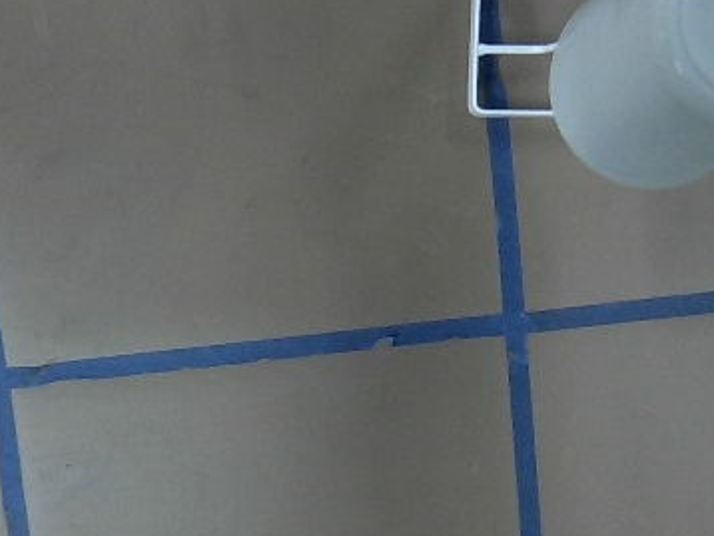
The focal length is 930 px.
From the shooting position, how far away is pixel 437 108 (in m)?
0.42

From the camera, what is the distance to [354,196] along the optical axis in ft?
1.38

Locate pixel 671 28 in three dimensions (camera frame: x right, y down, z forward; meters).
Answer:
(0.086, -0.065, 0.262)

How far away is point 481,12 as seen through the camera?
415 mm

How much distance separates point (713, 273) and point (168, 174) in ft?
0.83

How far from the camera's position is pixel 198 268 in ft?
1.38

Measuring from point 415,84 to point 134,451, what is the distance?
0.695ft

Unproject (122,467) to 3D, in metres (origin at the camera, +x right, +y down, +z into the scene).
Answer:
(-0.110, 0.094, 0.427)

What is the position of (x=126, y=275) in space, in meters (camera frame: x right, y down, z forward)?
(-0.105, 0.004, 0.419)

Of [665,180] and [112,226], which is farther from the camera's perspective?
[112,226]

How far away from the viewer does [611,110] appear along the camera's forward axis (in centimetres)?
30.1

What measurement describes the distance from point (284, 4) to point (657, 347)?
0.753ft

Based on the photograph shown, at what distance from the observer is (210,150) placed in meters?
0.42

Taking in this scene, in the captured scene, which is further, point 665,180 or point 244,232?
point 244,232

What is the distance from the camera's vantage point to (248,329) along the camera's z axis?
42.4cm

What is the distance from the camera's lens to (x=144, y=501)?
0.43 meters

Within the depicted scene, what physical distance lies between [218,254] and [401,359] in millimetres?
97

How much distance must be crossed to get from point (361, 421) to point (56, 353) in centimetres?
14.5

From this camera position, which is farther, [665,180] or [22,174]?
[22,174]

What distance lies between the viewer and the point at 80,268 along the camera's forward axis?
0.42 meters

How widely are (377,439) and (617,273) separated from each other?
134 millimetres
